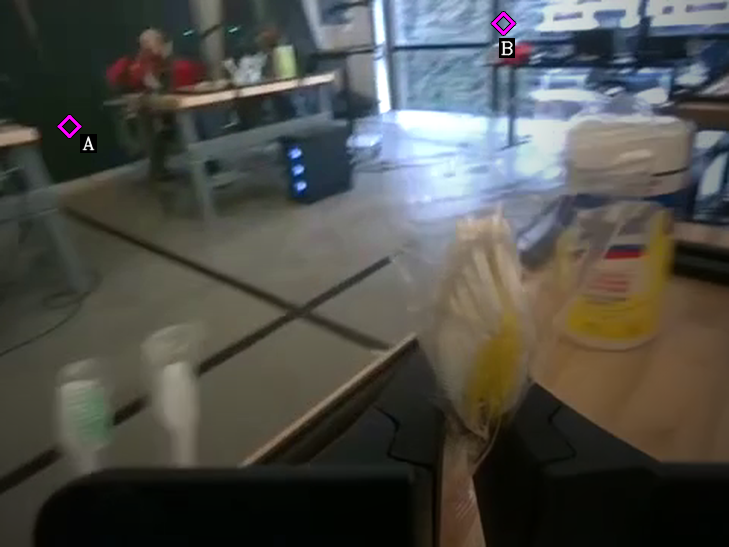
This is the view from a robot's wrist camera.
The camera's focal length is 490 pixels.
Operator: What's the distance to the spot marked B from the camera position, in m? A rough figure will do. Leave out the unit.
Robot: 4.6
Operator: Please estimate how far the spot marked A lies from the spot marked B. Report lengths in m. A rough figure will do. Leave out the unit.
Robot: 4.0
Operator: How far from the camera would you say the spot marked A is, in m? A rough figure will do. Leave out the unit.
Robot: 4.5
